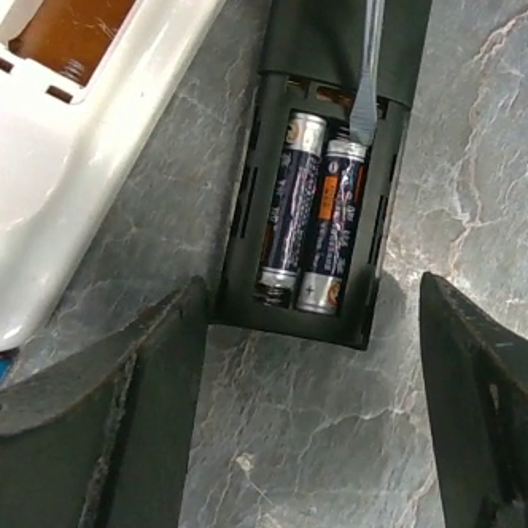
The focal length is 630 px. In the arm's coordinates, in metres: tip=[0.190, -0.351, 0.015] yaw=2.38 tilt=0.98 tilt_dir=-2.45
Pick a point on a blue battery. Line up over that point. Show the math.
Blue battery: at (328, 261)
Spot straight below the gripper: (311, 296)
Gap right in the picture ≈ 0.004 m
Gap up in the picture ≈ 0.008 m
Picture right, in the arm's axes = (cos(yaw), sin(yaw)) = (cos(2.38), sin(2.38)) = (-0.724, 0.690)
Picture up, in the arm's axes = (-sin(yaw), cos(yaw)) = (-0.690, -0.724)
Move = gap right × picture right + gap up × picture up = 0.004 × (-0.724, 0.690) + 0.008 × (-0.690, -0.724) = (-0.008, -0.003) m
Goal = tip + move = (0.190, -0.351) + (-0.008, -0.003) = (0.182, -0.354) m
Distance to move = √((-0.008)² + (-0.003)²) = 0.009 m
Already lined up (within 0.02 m)? 0.009 < 0.02, so yes
